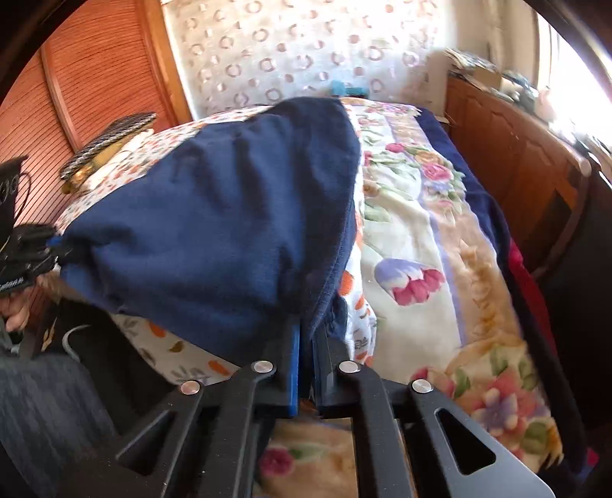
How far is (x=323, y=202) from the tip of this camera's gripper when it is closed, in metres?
0.084

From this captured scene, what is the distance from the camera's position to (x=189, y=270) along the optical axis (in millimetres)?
130

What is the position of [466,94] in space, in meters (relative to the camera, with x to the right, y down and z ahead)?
(1.138, -1.174, 1.043)

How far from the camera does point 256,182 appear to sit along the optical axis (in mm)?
177

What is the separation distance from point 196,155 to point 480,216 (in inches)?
25.17

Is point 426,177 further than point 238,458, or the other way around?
point 426,177

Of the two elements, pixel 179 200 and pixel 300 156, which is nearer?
pixel 179 200

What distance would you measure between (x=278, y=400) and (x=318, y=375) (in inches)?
0.70

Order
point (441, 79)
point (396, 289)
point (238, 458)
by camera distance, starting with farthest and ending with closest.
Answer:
1. point (441, 79)
2. point (396, 289)
3. point (238, 458)

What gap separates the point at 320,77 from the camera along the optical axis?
60.98 inches

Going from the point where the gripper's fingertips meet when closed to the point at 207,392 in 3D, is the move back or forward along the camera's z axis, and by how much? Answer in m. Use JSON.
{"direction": "back", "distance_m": 0.063}

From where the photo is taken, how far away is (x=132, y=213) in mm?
155

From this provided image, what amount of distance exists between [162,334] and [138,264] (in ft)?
0.269

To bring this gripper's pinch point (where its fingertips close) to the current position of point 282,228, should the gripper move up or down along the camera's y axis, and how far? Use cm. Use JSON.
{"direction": "up", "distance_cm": 5.8}

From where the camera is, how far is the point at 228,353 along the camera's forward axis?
0.412ft

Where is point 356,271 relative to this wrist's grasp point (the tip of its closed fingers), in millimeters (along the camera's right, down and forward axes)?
(31, -30, 19)

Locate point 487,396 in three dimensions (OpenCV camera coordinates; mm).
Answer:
(293, 217, 246)

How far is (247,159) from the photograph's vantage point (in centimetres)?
19.9

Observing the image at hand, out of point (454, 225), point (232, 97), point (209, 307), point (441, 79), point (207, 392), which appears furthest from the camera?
point (232, 97)

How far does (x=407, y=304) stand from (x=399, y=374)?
12.2cm

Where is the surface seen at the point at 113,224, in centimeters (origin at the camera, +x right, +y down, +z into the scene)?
(-15.2, -2.9, 14.1)

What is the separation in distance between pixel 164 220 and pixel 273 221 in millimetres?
89

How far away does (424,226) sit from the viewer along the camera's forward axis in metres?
0.487

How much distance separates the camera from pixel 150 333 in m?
0.178

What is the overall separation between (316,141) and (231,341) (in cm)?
19.1

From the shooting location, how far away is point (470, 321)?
33.9 cm

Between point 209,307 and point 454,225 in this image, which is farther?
point 454,225
